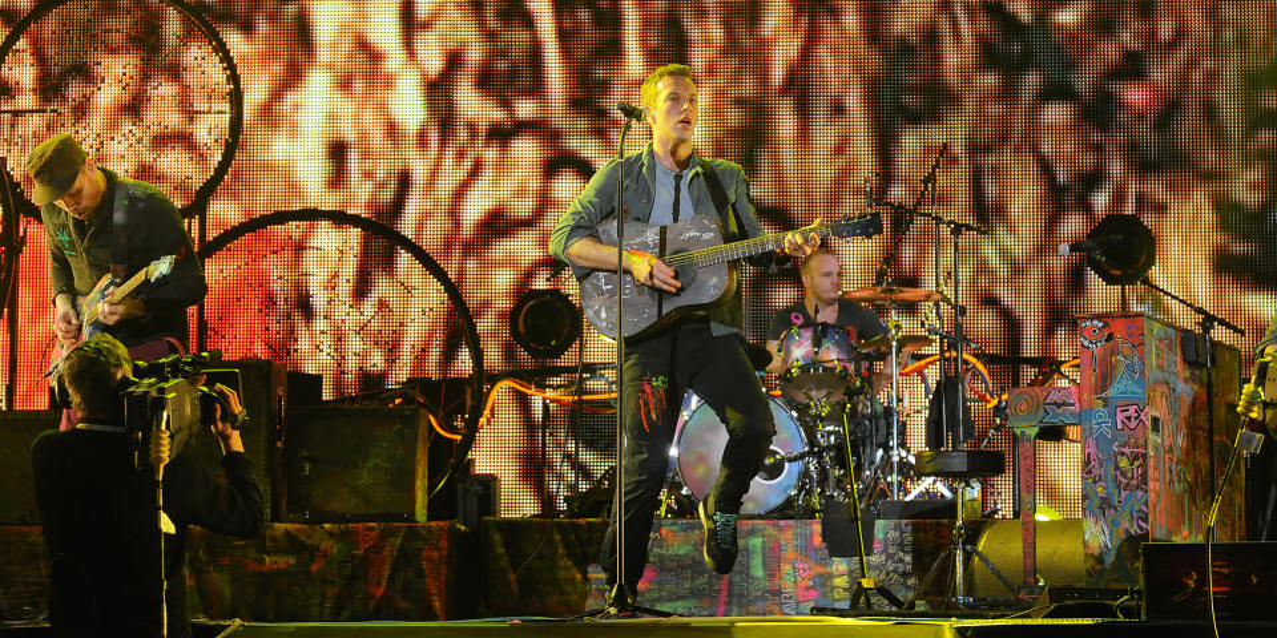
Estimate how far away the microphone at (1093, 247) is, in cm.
1262.5
